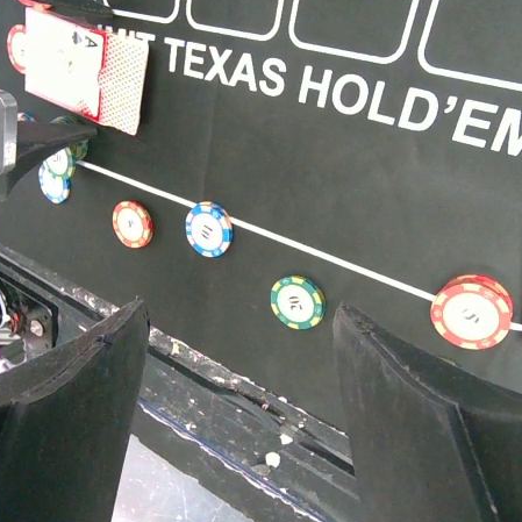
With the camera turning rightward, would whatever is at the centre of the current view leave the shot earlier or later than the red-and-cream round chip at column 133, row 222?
later

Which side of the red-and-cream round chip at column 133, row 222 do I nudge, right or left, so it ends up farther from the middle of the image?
right

